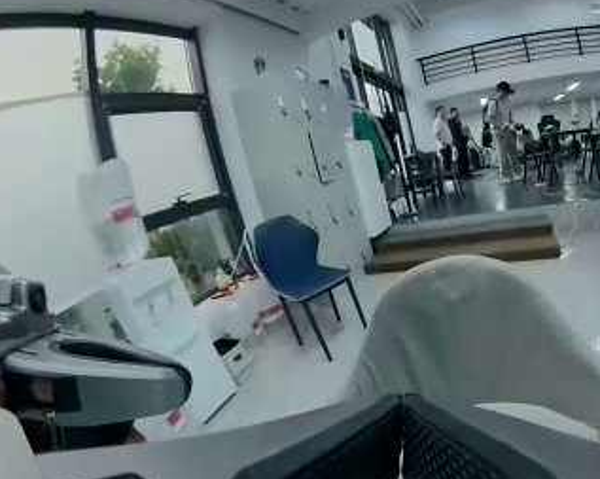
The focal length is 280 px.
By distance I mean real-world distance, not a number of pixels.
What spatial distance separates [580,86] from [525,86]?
837mm

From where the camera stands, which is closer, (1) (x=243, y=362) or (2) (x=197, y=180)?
(1) (x=243, y=362)

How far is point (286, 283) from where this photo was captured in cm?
173.5

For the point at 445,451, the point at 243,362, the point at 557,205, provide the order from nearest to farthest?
the point at 445,451 → the point at 243,362 → the point at 557,205

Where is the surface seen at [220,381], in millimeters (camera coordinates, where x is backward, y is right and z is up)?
(-1510, -460, -741)

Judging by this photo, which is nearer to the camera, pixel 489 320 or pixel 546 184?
pixel 489 320

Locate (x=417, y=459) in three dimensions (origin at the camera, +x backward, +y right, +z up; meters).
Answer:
(-0.081, 0.036, -0.080)

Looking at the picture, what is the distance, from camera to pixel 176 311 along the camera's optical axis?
1.40 meters

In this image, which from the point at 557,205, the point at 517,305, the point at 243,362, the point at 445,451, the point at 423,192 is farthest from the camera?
the point at 423,192

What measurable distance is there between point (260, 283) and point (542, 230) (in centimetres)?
228.3

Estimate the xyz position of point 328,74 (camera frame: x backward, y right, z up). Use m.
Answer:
(-3.177, 0.229, 1.928)

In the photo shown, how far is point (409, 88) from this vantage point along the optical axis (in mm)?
3872

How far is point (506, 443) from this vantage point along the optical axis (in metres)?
0.05

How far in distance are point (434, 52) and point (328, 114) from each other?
2630 mm

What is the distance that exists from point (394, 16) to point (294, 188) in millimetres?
3631

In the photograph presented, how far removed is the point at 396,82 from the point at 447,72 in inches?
31.06

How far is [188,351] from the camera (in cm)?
141.0

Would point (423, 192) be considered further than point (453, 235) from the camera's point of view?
Yes

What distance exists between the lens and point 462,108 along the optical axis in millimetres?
3551

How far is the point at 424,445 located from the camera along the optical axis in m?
0.08

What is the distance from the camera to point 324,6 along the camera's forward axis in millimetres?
2596

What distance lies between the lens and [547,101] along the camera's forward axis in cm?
284.5

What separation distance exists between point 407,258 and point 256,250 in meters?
1.41
